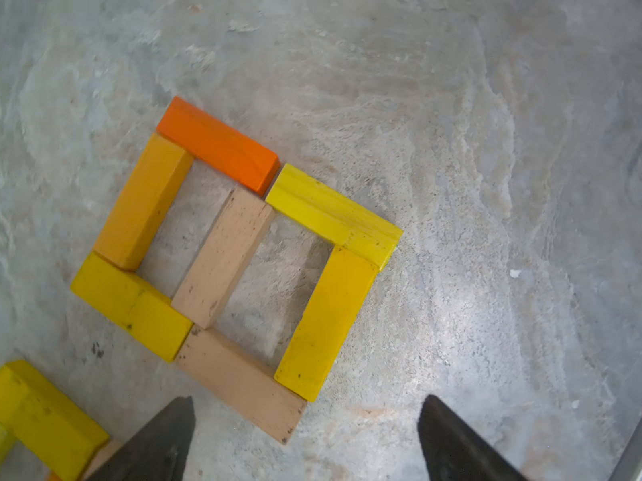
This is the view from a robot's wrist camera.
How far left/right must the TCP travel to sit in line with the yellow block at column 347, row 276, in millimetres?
Right by 26 mm.
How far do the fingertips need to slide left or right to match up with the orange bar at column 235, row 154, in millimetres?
Left by 48 mm.
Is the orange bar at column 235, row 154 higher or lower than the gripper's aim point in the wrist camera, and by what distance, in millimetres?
Up by 61 mm.
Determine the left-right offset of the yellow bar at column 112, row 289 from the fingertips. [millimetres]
Left by 132 mm.
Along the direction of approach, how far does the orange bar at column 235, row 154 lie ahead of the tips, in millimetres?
131 mm.
